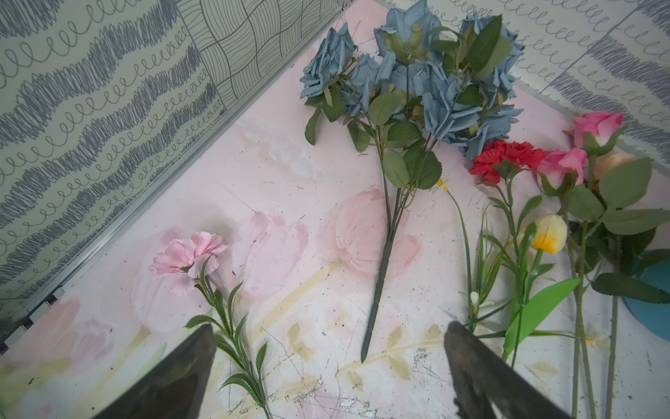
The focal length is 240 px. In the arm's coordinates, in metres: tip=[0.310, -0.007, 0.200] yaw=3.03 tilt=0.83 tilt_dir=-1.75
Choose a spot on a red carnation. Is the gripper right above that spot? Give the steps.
Red carnation: pixel (520, 153)
Going straight down, the gripper lands at: (317, 311)
Gap right in the picture ~ 0.232 m
Gap up in the picture ~ 0.161 m
Picture right, in the arm's axes = (cos(yaw), sin(yaw)) = (cos(3.03), sin(3.03)) = (-0.994, 0.111)
Picture up, in the arm's axes = (-sin(yaw), cos(yaw)) = (-0.111, -0.994)
Move = gap right * picture right + gap up * picture up = 0.232 * (-0.994, 0.111) + 0.161 * (-0.111, -0.994) = (-0.248, -0.134) m
New position = tip + move = (0.310, -0.007) + (-0.248, -0.134) = (0.062, -0.141) m
Distance to move = sqrt((-0.248)**2 + (-0.134)**2) = 0.282 m
Lined up (within 0.02 m)? 0.282 >= 0.02, so no
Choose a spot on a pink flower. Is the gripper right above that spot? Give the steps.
Pink flower: pixel (601, 124)
Going straight down, the gripper lands at: (317, 311)
Gap right in the picture ~ 0.372 m
Gap up in the picture ~ 0.216 m
Picture right, in the arm's axes = (cos(yaw), sin(yaw)) = (cos(3.03), sin(3.03)) = (-0.994, 0.111)
Picture up, in the arm's axes = (-sin(yaw), cos(yaw)) = (-0.111, -0.994)
Move = gap right * picture right + gap up * picture up = 0.372 * (-0.994, 0.111) + 0.216 * (-0.111, -0.994) = (-0.394, -0.173) m
New position = tip + move = (0.310, -0.007) + (-0.394, -0.173) = (-0.084, -0.180) m
Distance to move = sqrt((-0.394)**2 + (-0.173)**2) = 0.430 m
Lined up (within 0.02 m)? 0.430 >= 0.02, so no
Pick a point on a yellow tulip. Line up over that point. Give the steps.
Yellow tulip: pixel (552, 227)
Going straight down, the gripper lands at: (317, 311)
Gap right in the picture ~ 0.269 m
Gap up in the picture ~ 0.085 m
Picture right, in the arm's axes = (cos(yaw), sin(yaw)) = (cos(3.03), sin(3.03)) = (-0.994, 0.111)
Picture up, in the arm's axes = (-sin(yaw), cos(yaw)) = (-0.111, -0.994)
Move = gap right * picture right + gap up * picture up = 0.269 * (-0.994, 0.111) + 0.085 * (-0.111, -0.994) = (-0.277, -0.055) m
New position = tip + move = (0.310, -0.007) + (-0.277, -0.055) = (0.033, -0.062) m
Distance to move = sqrt((-0.277)**2 + (-0.055)**2) = 0.282 m
Lined up to begin with (within 0.02 m)? 0.282 >= 0.02, so no
